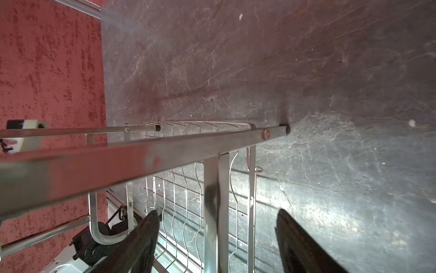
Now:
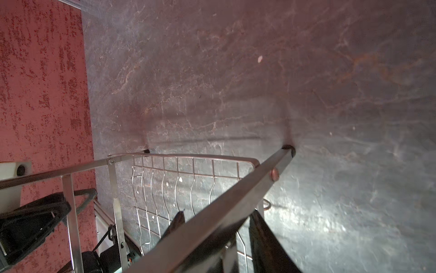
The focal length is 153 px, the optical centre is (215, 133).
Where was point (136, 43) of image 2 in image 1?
[145, 32]
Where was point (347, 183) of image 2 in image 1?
[312, 96]
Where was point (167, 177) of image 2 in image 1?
hidden
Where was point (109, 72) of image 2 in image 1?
[123, 64]
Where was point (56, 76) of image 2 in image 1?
[78, 74]
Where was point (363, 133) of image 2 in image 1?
[319, 51]
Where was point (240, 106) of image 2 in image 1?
[228, 59]
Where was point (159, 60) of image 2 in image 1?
[164, 41]
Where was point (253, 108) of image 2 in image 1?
[238, 57]
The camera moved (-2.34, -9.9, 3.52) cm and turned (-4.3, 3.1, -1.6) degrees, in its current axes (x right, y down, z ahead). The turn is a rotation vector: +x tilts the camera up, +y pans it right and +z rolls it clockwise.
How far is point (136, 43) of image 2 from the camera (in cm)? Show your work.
Same point in image 1: (145, 32)
Lens distortion: small, but non-square pixels can throw off triangulation
Depth by eye ≈ 35.0 cm
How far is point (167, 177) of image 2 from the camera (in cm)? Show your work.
Same point in image 1: hidden, so can't triangulate
Depth by eye ≈ 33.1 cm
